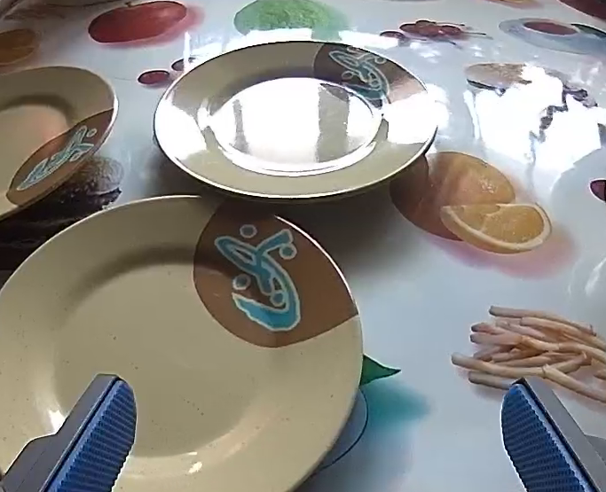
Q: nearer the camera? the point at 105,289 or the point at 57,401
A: Depth-wise, of the point at 105,289 and the point at 57,401, the nearer is the point at 57,401.
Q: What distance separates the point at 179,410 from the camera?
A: The point at 179,410 sits 18 cm from the camera.
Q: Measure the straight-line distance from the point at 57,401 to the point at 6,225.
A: The point at 57,401 and the point at 6,225 sit about 11 cm from each other.
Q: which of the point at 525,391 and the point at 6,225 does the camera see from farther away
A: Comparing the point at 525,391 with the point at 6,225, the object at greater depth is the point at 6,225.
